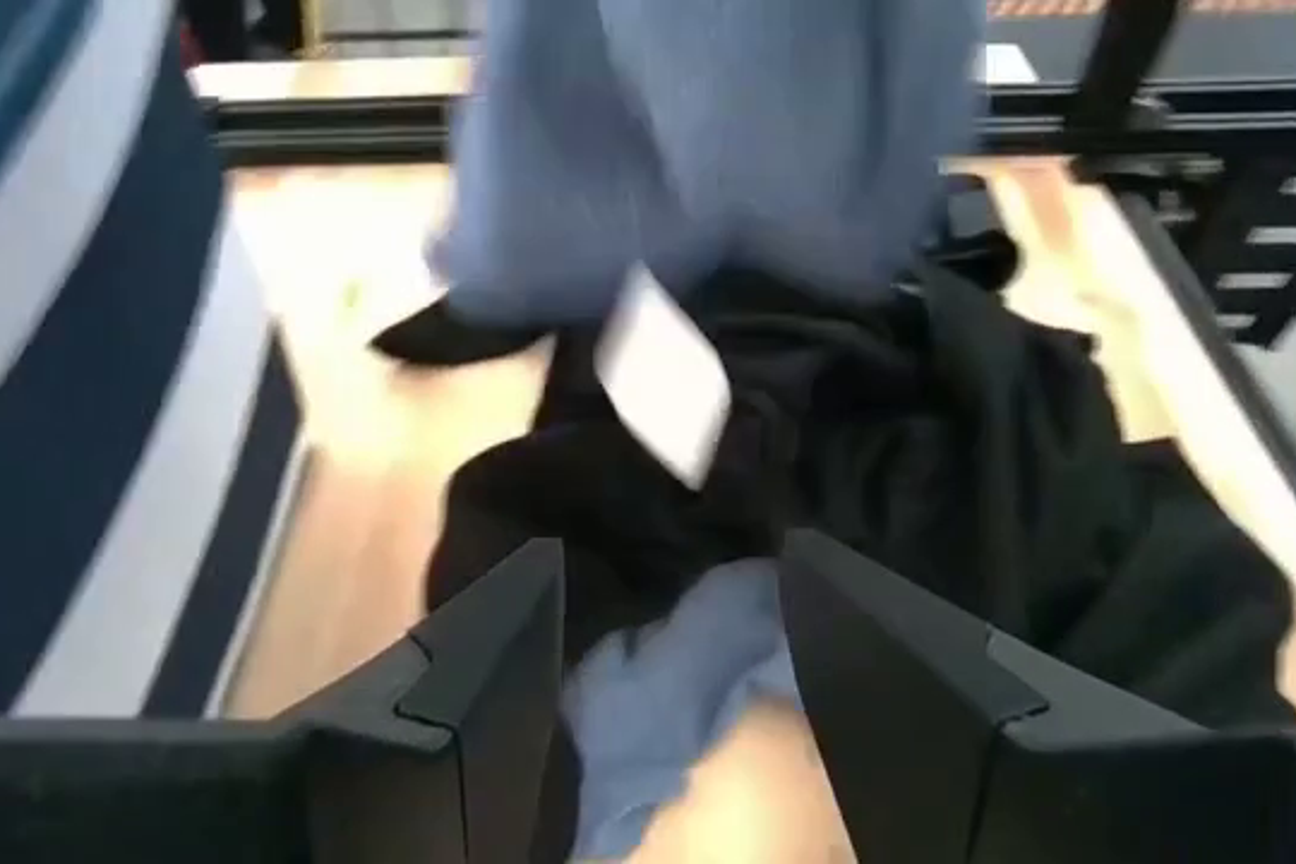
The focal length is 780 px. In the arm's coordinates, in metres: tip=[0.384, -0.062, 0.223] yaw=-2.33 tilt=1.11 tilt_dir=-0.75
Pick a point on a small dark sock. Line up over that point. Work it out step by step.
Small dark sock: pixel (435, 339)
Spot straight below the gripper: below the picture
Error right in the picture ≈ -0.121 m
Error up in the picture ≈ 0.307 m
Picture right, in the arm's axes = (cos(yaw), sin(yaw)) = (cos(-2.33), sin(-2.33)) = (-0.688, -0.725)
Picture up, in the arm's axes = (-sin(yaw), cos(yaw)) = (0.725, -0.688)
Move = error right × picture right + error up × picture up = -0.121 × (-0.688, -0.725) + 0.307 × (0.725, -0.688) = (0.306, -0.123) m
Goal = tip + move = (0.384, -0.062) + (0.306, -0.123) = (0.690, -0.185) m
Length of the move = √(0.306² + (-0.123)²) = 0.330 m
Already lined up (within 0.02 m)? 0.330 ≥ 0.02, so no
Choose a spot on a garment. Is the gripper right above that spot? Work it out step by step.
Garment: pixel (920, 440)
Spot straight below the gripper: below the picture
Error right in the picture ≈ 0.113 m
Error up in the picture ≈ 0.160 m
Picture right, in the arm's axes = (cos(yaw), sin(yaw)) = (cos(-2.33), sin(-2.33)) = (-0.688, -0.725)
Picture up, in the arm's axes = (-sin(yaw), cos(yaw)) = (0.725, -0.688)
Move = error right × picture right + error up × picture up = 0.113 × (-0.688, -0.725) + 0.160 × (0.725, -0.688) = (0.038, -0.192) m
Goal = tip + move = (0.384, -0.062) + (0.038, -0.192) = (0.422, -0.254) m
Length of the move = √(0.038² + (-0.192)²) = 0.196 m
Lined up (within 0.02 m)? 0.196 ≥ 0.02, so no
